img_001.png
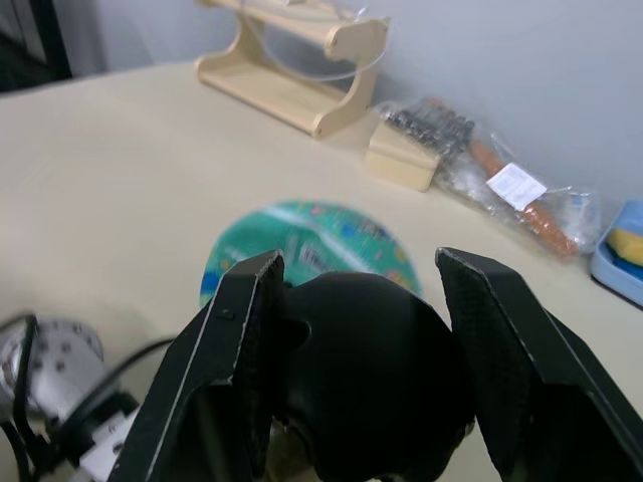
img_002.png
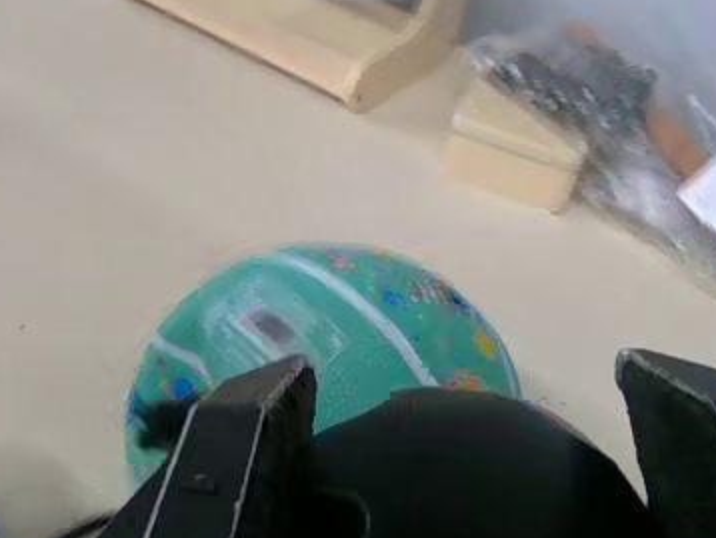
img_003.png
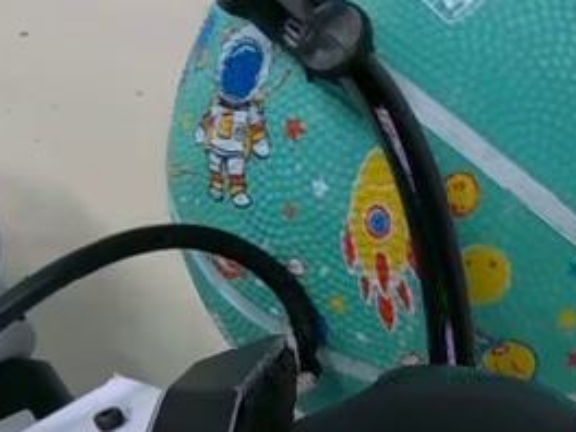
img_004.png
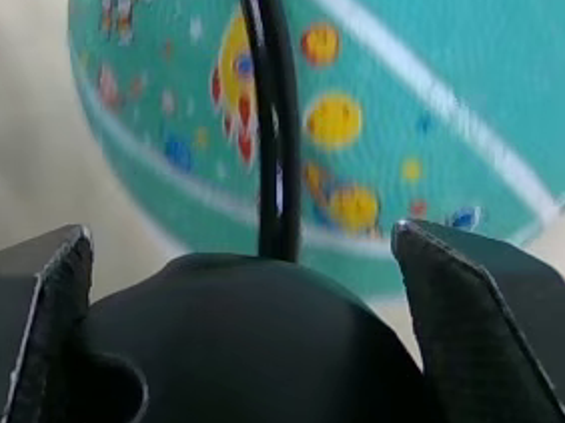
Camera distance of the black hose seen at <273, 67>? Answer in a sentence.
That's 14.0 cm.
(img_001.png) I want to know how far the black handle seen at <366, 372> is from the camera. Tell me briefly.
Looks like 7.0 cm.
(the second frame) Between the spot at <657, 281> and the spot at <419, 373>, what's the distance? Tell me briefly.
34.5 cm
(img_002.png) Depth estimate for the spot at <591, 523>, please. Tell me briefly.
7.7 cm.
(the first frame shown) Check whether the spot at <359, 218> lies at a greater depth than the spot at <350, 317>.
yep
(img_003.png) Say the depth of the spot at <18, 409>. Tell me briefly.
Roughly 20.6 cm.
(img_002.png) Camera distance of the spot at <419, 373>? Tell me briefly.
Roughly 27.7 cm.
